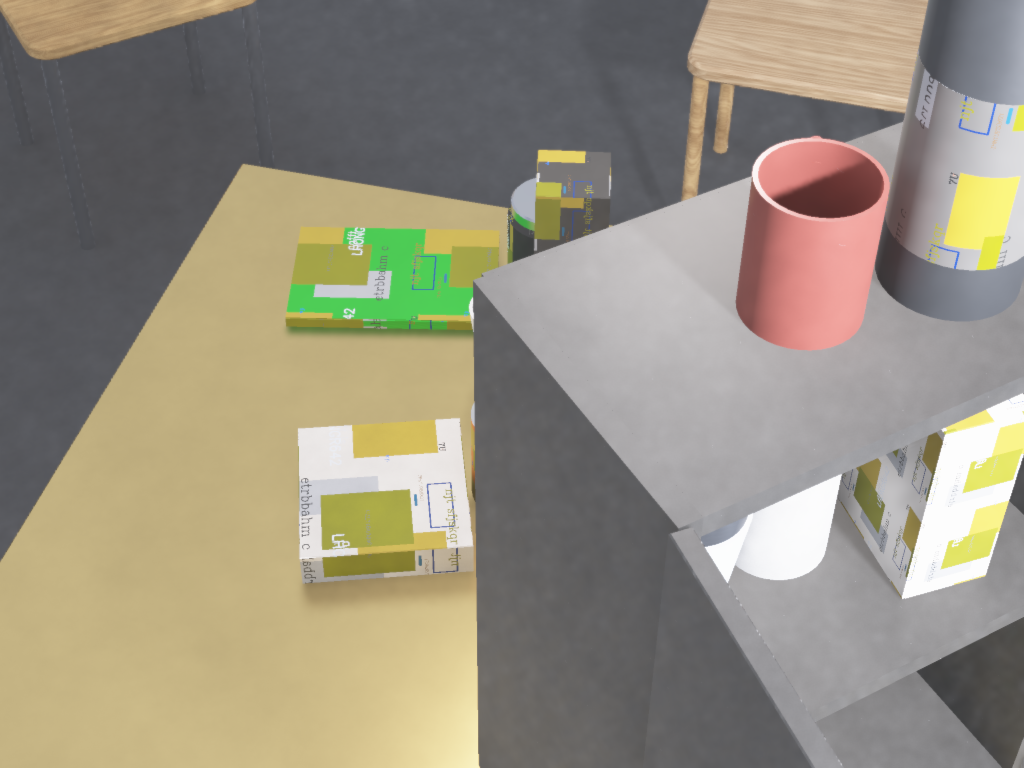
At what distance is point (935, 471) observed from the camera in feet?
3.612

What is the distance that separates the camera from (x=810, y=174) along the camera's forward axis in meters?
1.002

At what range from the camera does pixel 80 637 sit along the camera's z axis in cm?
150.0

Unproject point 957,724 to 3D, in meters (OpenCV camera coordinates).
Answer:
(0.369, 0.282, 1.423)

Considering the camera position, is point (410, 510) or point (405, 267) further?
point (405, 267)

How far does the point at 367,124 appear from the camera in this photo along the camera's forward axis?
11.839 ft

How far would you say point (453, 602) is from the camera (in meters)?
1.531

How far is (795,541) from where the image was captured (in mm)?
1177

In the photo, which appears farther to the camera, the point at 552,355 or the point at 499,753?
the point at 499,753

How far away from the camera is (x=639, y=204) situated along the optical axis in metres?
3.423

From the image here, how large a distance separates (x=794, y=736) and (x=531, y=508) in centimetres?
31.6

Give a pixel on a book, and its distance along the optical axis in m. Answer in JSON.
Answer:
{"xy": [388, 277], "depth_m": 1.827}

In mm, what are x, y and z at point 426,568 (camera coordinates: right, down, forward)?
(-77, 166, 1546)

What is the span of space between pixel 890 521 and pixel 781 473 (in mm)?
280

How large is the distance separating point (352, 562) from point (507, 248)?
452mm

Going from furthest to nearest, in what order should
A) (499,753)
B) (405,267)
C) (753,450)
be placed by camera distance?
1. (405,267)
2. (499,753)
3. (753,450)

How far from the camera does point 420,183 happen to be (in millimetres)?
3466

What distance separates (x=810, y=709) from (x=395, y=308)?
2.601 feet

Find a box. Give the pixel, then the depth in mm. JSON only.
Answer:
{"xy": [383, 501], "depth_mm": 1568}
